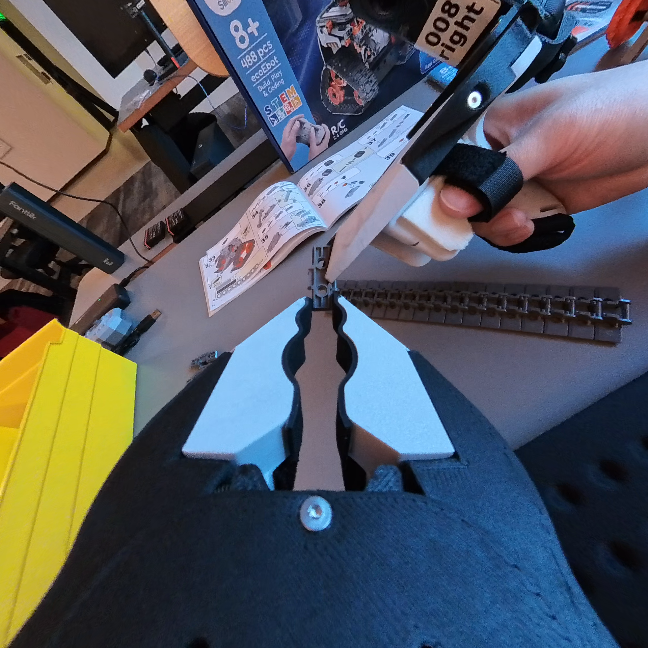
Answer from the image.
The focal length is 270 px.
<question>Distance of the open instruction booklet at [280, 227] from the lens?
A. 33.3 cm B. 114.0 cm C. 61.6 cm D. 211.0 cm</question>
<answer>A</answer>
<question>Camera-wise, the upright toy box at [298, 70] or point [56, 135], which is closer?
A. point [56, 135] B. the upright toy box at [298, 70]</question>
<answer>B</answer>
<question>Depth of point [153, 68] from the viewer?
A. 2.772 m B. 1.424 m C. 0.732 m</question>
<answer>B</answer>
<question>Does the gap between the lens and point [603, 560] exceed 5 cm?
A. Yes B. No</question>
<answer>A</answer>
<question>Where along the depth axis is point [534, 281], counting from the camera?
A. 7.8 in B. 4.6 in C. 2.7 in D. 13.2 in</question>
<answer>A</answer>
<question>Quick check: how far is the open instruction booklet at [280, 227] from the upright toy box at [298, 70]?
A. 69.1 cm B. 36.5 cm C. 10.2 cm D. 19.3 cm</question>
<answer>D</answer>
